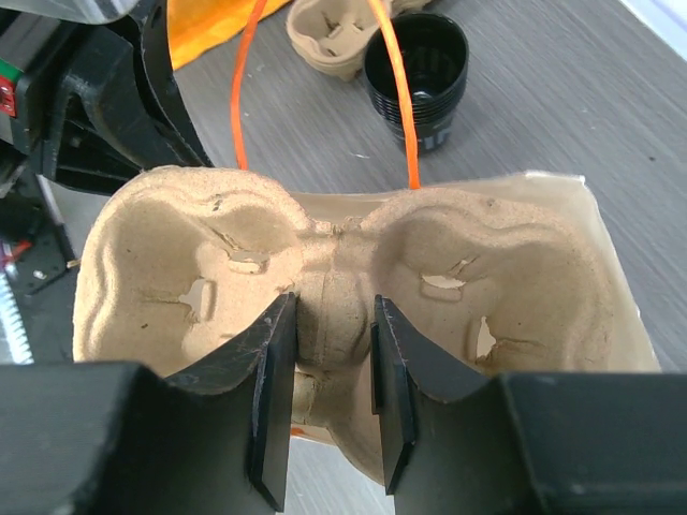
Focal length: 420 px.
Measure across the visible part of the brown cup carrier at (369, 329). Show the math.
True size ≈ 20.0 cm
Endpoints: (76, 308), (610, 347)
Size in pixels = √((610 − 76)² + (347 − 308)²) = 535 px
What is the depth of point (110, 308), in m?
0.170
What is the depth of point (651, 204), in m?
0.406
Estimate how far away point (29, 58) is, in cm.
11.0
